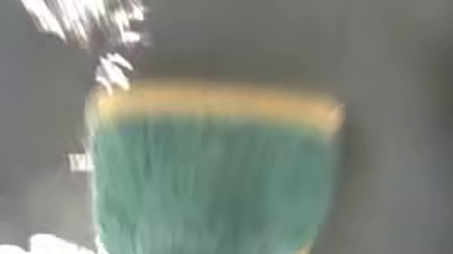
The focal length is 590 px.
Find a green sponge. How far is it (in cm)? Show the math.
Position in the image: (207, 240)
Endpoints: (100, 245), (307, 245)
Apparent size = 307 - 100 = 207 px
Actual size ≈ 4.8 cm
Depth = focal length * actual size / apparent size = 590 * 4.8 / 207 = 13.7 cm
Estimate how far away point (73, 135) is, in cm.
15.6
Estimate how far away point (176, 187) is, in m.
0.130
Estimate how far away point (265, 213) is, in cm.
13.1
